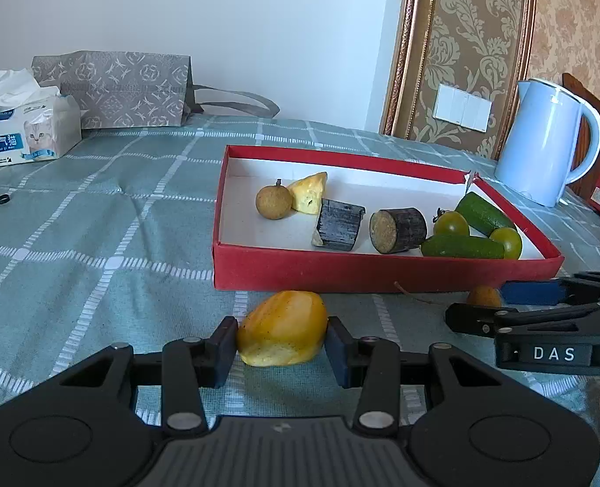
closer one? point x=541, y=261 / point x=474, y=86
point x=541, y=261
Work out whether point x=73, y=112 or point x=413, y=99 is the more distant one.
point x=413, y=99
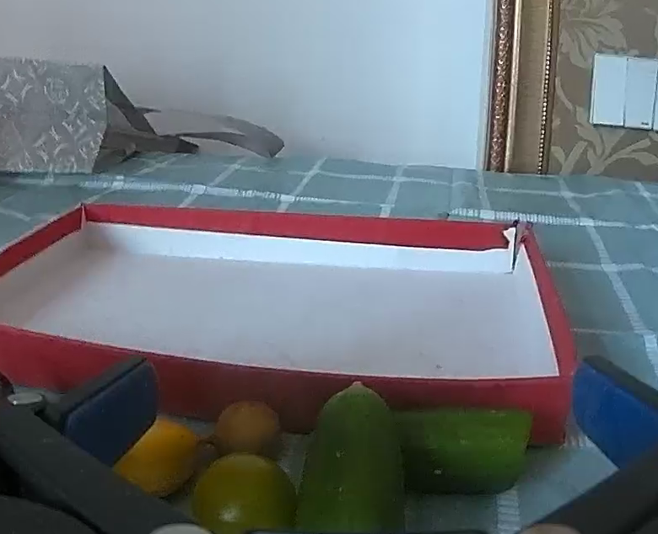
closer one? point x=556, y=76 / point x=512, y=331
point x=512, y=331
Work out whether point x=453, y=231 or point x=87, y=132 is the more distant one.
point x=87, y=132
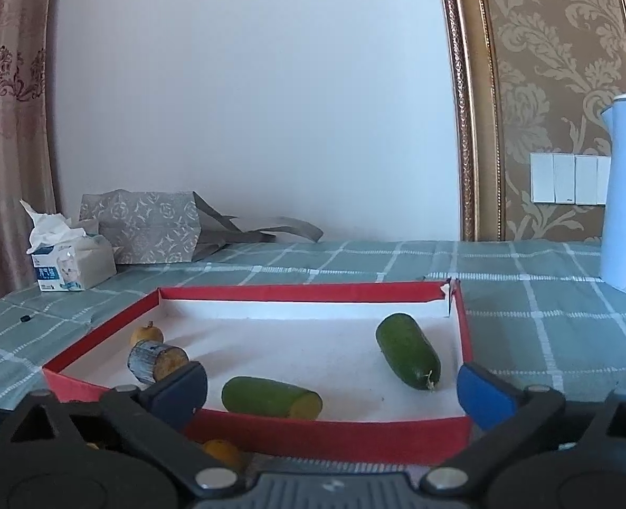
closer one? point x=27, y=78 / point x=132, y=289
point x=132, y=289
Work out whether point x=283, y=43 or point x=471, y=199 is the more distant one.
point x=283, y=43
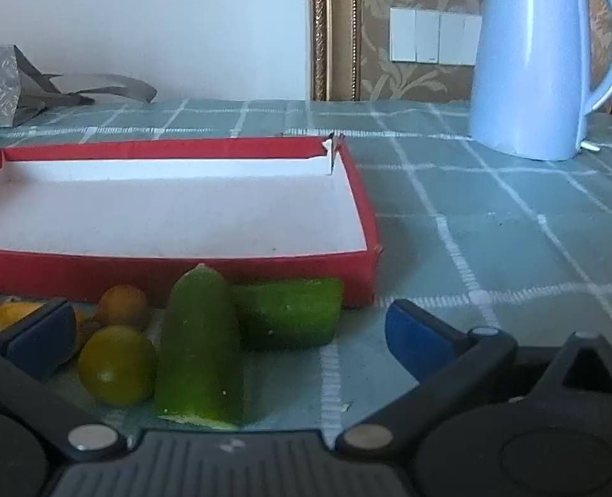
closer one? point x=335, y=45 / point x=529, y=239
point x=529, y=239
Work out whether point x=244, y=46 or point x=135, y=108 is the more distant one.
point x=244, y=46
